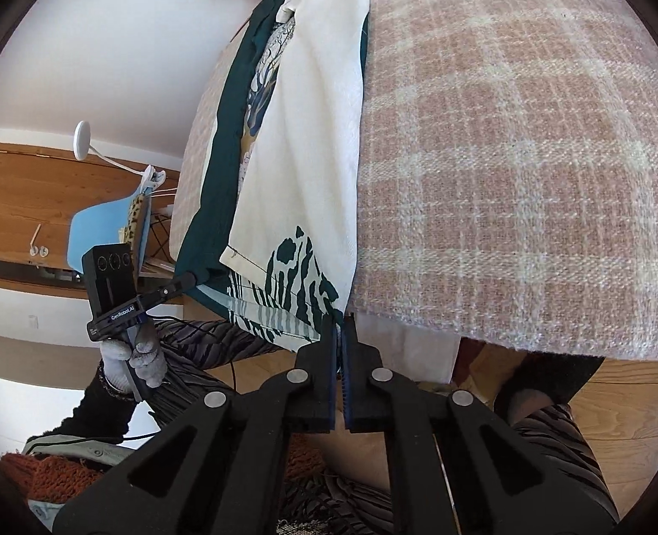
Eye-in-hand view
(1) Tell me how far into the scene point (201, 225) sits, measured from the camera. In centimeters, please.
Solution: 24.8 cm
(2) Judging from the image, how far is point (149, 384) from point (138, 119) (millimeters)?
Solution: 1331 mm
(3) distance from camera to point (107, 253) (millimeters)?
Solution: 243 mm
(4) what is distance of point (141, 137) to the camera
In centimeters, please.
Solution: 110.2 cm
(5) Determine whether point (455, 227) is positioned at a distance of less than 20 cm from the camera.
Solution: yes
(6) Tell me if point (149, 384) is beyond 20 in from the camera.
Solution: no
